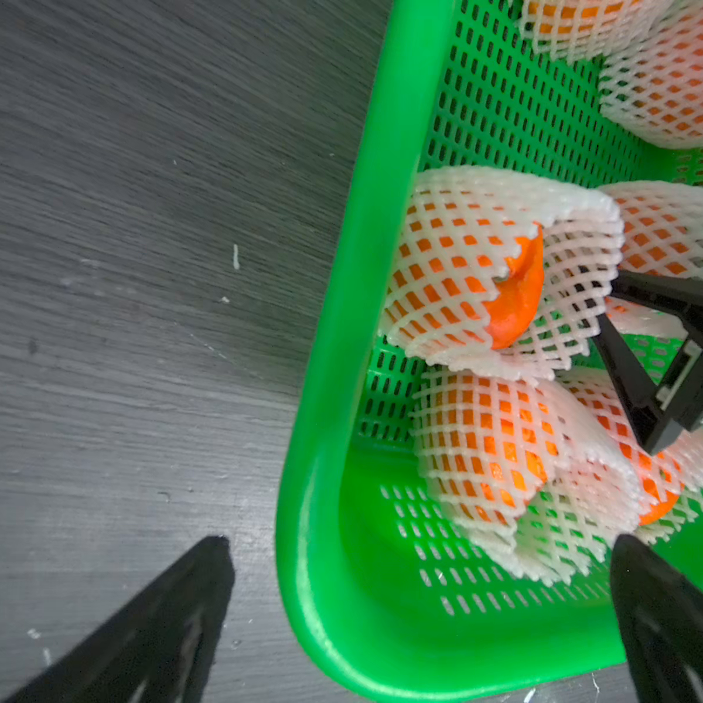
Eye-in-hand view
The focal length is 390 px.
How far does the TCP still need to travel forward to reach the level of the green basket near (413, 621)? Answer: 0.01 metres
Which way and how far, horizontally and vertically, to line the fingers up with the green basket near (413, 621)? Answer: 0.00 metres to the right, 0.04 metres down
